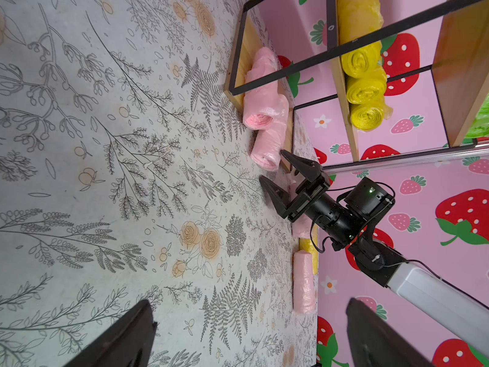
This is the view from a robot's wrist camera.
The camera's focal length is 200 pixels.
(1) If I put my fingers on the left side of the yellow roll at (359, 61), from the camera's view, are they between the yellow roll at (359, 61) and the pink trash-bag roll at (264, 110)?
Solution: yes
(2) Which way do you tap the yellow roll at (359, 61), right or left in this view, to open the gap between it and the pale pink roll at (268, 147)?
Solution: right
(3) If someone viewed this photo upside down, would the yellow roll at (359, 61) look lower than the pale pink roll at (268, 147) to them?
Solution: yes
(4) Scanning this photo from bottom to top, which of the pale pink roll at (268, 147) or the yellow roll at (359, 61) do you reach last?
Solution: the yellow roll
